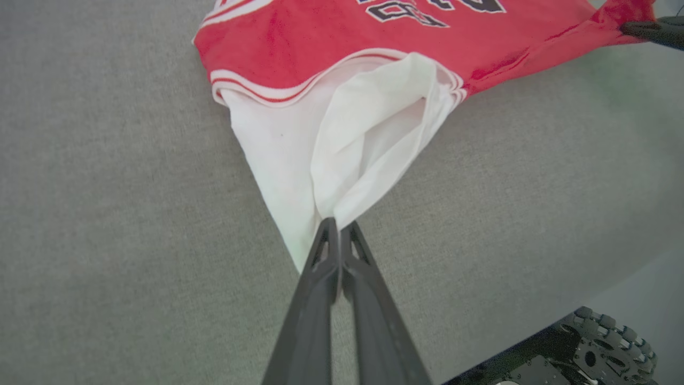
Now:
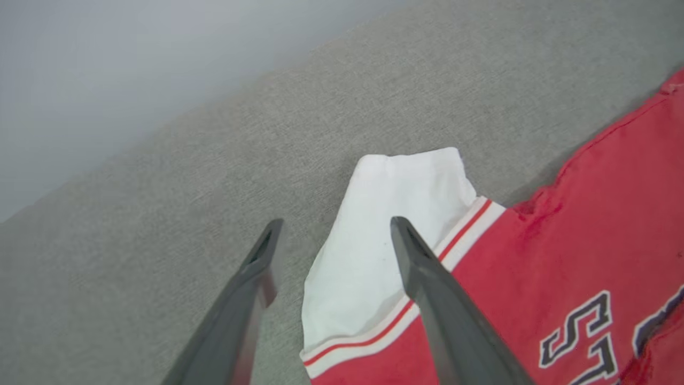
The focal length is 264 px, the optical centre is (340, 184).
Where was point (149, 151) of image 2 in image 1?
out of view
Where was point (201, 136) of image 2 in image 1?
out of view
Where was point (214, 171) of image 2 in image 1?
out of view
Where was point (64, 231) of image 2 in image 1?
out of view
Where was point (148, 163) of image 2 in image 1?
out of view
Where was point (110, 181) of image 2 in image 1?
out of view
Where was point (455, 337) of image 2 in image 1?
on the gripper
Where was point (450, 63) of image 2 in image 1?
out of view
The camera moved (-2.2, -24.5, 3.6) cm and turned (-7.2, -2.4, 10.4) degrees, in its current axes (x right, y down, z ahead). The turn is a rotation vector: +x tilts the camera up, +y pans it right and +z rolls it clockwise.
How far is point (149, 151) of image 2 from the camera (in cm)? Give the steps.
In image 1: out of view, so can't triangulate
Depth ~ 23.9 cm
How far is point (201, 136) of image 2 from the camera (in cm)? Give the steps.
In image 1: out of view, so can't triangulate
Depth ~ 24.1 cm
